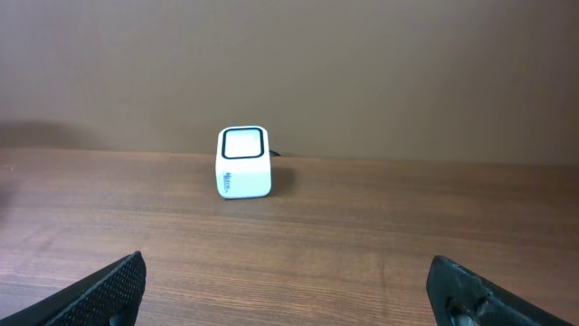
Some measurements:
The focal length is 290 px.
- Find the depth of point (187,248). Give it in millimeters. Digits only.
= 384
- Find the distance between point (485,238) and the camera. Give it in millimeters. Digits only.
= 386
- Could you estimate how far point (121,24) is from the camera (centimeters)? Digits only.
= 57.2
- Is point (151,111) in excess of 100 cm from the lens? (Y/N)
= N
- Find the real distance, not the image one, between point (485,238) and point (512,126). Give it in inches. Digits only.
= 11.6
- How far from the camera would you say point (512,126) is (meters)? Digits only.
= 0.558
